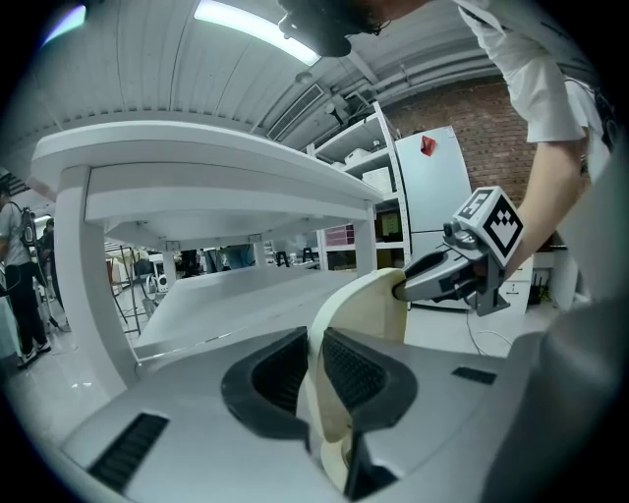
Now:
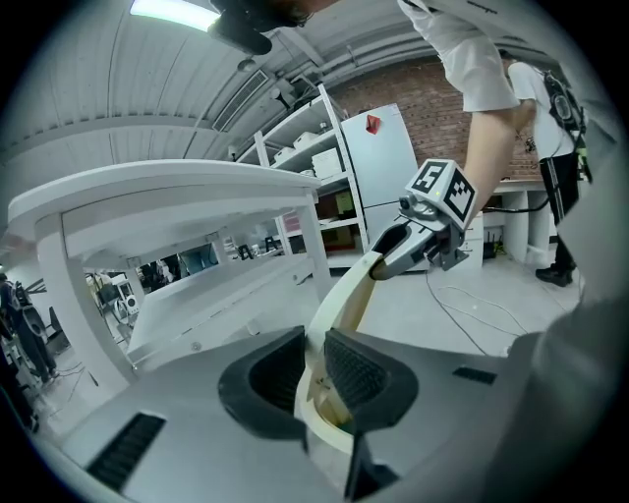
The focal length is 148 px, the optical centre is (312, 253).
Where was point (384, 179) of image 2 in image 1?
[436, 204]
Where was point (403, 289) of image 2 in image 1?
[440, 327]
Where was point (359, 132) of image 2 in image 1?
[413, 152]
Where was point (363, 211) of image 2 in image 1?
[410, 236]
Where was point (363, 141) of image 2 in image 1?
[416, 163]
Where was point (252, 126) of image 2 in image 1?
[305, 138]
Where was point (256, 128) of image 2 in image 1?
[308, 140]
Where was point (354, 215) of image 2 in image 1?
[400, 239]
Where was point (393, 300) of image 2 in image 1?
[428, 338]
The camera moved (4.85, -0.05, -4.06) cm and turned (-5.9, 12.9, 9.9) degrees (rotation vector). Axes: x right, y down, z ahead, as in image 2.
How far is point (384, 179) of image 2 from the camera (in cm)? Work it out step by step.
Match in image 1: (436, 204)
Lens distortion: too large to triangulate
Depth by eye ≈ 113.2 cm
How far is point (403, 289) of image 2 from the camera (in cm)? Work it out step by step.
Match in image 1: (440, 327)
Lens distortion: too large to triangulate
Depth by eye ≈ 110.0 cm
